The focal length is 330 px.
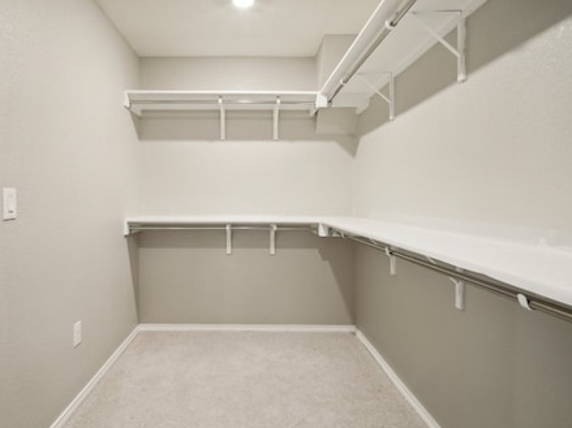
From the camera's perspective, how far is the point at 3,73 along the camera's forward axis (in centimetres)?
111

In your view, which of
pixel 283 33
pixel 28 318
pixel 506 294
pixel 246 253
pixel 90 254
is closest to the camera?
pixel 506 294

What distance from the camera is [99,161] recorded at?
1953 mm

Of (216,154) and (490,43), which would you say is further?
(216,154)

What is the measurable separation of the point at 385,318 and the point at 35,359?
201 centimetres

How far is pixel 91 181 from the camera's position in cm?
185

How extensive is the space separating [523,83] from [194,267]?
7.89 feet

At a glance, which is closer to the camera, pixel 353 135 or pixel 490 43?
pixel 490 43

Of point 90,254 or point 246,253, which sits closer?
point 90,254

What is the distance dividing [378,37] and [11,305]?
72.9 inches

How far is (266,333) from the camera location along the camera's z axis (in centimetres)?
282

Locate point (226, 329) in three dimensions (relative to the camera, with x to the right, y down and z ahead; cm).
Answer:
(-53, 98, 282)

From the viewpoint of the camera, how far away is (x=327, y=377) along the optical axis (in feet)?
7.16

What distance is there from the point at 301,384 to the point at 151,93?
2.19 meters

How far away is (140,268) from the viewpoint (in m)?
2.73

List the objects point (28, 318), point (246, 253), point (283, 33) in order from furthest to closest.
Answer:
point (246, 253)
point (283, 33)
point (28, 318)

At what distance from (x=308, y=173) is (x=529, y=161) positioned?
1852 millimetres

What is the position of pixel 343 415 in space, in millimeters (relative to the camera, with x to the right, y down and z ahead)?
(277, 1038, 1816)

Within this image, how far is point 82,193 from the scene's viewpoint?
174 centimetres

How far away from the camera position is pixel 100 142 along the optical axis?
1.97m

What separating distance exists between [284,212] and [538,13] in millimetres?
2035

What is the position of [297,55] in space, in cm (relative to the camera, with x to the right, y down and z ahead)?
(8, -135, 282)

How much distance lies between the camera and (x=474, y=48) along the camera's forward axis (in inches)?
54.4
